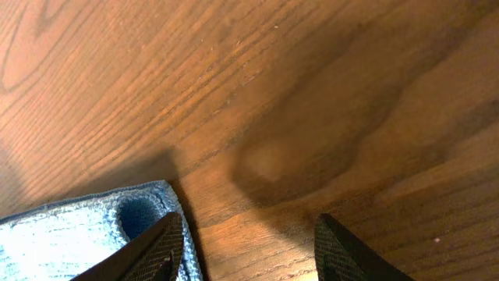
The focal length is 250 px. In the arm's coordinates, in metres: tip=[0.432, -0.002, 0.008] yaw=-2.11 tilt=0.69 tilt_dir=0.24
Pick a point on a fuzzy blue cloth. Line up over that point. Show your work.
Fuzzy blue cloth: at (59, 237)
Going straight down, the gripper lands at: (267, 221)
Offset right in the picture ≈ -0.152 m
Offset up in the picture ≈ -0.030 m
Picture right, in the arm's axes = (cos(yaw), sin(yaw)) = (cos(-2.11), sin(-2.11)) = (-0.513, -0.858)
Picture up, in the arm's axes = (-sin(yaw), cos(yaw)) = (0.858, -0.513)
Move = offset right × picture right + offset up × picture up = -0.152 × (-0.513, -0.858) + (-0.030) × (0.858, -0.513) = (0.052, 0.146) m
New position = tip + move = (0.432, -0.002) + (0.052, 0.146) = (0.484, 0.144) m
Length of the move = √(0.052² + 0.146²) = 0.155 m
Lined up before moving (within 0.02 m)? 0.155 ≥ 0.02, so no
